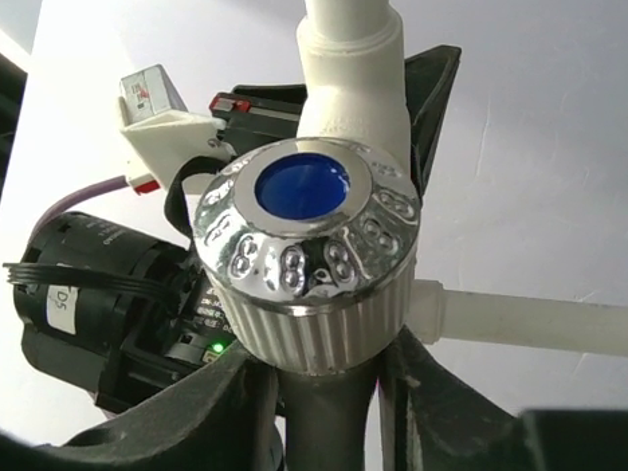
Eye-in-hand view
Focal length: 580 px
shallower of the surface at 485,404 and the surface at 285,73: surface at 485,404
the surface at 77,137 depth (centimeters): 77.9
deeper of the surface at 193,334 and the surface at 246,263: surface at 193,334
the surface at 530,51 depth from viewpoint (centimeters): 66.2
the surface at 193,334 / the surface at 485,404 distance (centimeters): 16.8
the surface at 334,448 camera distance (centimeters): 12.3
